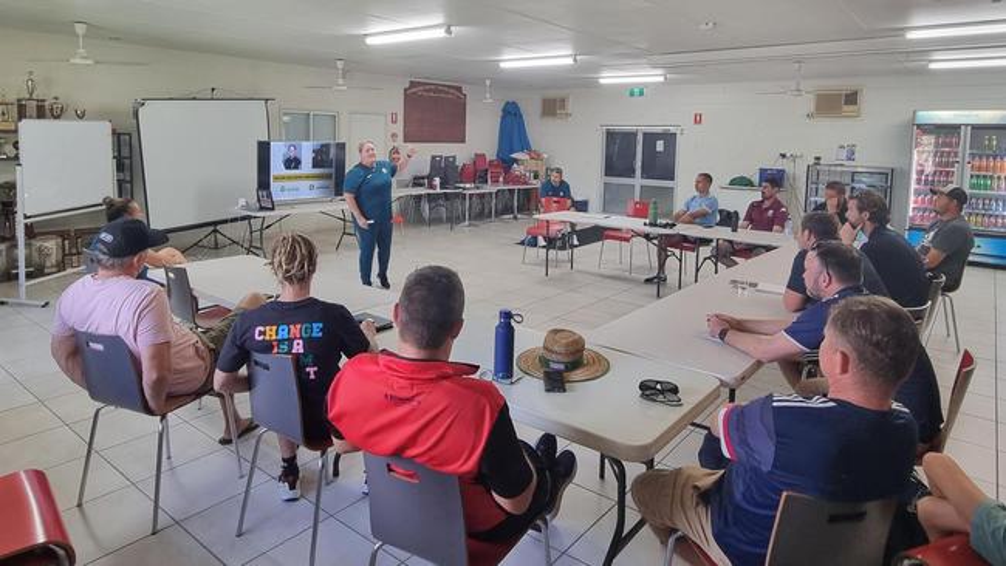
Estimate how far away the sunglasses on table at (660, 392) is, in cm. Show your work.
Edge pixels: (638, 389), (680, 396)
Physical size ~ 13.8 cm
Apparent size = sqrt((680 - 638)**2 + (396 - 389)**2) = 43 px
Focal length ~ 650 px
Depth = focal length * physical size / apparent size = 650 * 13.8 / 43 = 208.6 cm
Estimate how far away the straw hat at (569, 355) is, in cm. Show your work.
Edge pixels: (518, 354), (610, 368)
Physical size ~ 33.2 cm
Apparent size = sqrt((610 - 518)**2 + (368 - 354)**2) = 93 px
Depth = focal length * physical size / apparent size = 650 * 33.2 / 93 = 232.0 cm
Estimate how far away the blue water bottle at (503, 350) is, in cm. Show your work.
Edge pixels: (505, 309), (502, 382)
Physical size ~ 25.1 cm
Apparent size = sqrt((505 - 502)**2 + (382 - 309)**2) = 73 px
Depth = focal length * physical size / apparent size = 650 * 25.1 / 73 = 223.5 cm
